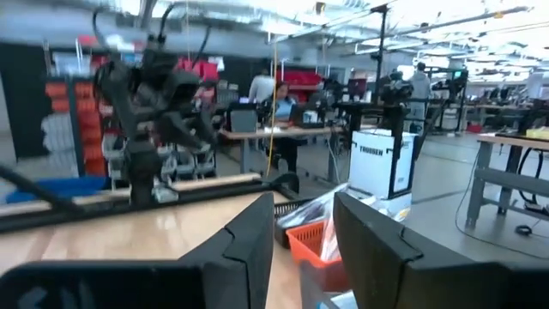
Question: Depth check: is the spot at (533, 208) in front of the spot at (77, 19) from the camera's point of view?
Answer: Yes.

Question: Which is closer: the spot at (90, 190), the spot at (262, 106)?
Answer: The spot at (90, 190) sits closer.

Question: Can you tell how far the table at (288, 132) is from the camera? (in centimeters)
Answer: The table at (288, 132) sits about 266 cm away.

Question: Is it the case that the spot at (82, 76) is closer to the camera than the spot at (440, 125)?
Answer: Yes.

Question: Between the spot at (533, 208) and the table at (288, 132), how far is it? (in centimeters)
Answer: That's roughly 225 cm.

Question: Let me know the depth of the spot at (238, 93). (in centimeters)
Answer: Looks like 503 cm.

